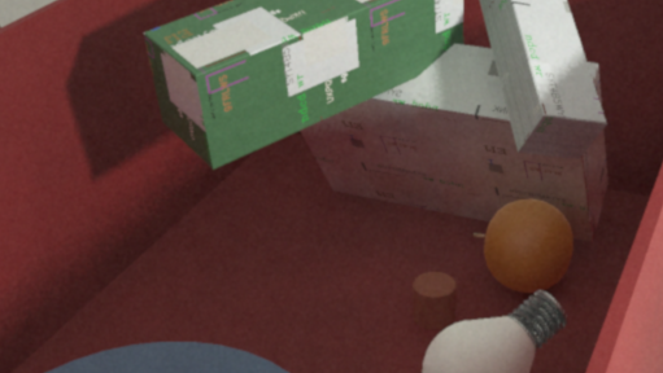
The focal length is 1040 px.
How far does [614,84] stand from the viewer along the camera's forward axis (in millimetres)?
813

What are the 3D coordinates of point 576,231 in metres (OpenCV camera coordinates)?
(0.187, 0.034, 0.785)

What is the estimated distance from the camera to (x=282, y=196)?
2.862ft

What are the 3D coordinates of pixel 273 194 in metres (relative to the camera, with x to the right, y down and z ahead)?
(-0.049, 0.007, 0.875)

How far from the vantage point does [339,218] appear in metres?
0.838

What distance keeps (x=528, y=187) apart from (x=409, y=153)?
91 mm

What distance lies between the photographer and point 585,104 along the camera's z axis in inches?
24.64

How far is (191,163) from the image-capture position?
0.846 m

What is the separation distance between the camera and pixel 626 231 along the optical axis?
80.3 cm

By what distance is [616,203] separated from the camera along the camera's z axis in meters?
0.839

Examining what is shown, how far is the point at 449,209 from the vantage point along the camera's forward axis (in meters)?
0.829

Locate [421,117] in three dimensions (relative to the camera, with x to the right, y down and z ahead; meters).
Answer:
(0.061, -0.048, 0.709)

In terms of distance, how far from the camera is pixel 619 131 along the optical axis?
831 millimetres
